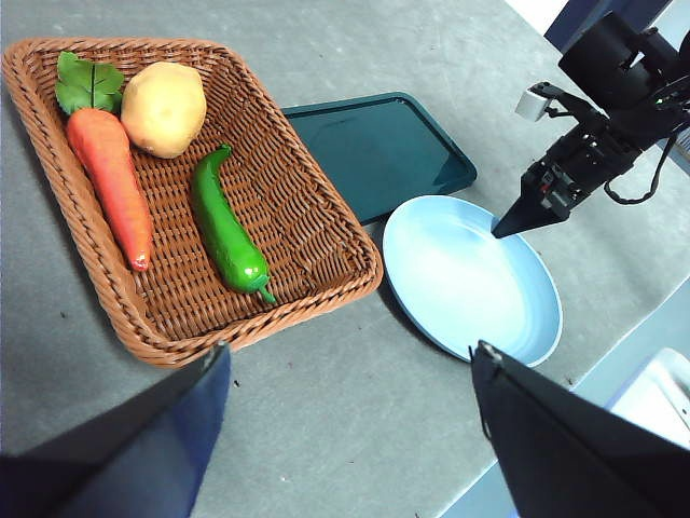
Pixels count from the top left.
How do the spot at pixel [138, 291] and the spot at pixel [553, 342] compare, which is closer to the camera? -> the spot at pixel [138, 291]
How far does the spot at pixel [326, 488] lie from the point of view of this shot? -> around 33.2 centimeters
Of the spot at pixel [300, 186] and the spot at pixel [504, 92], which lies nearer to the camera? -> the spot at pixel [300, 186]
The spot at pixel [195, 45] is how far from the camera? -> around 44.6 centimeters
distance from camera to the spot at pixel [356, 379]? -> around 38.7 centimeters
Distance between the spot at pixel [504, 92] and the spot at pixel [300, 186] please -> around 50.7 centimeters
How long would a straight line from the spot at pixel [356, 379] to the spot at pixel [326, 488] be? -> around 8.4 centimeters
